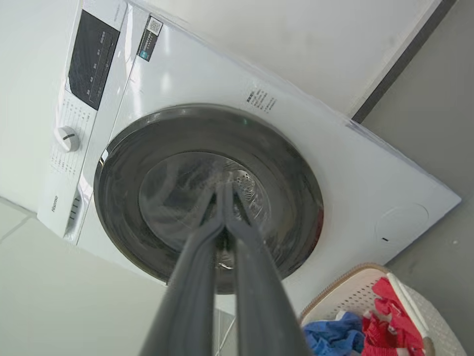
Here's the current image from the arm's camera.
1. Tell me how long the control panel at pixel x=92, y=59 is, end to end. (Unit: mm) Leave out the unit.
148
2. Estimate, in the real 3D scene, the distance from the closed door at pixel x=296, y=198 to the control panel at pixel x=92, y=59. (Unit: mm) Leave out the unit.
452
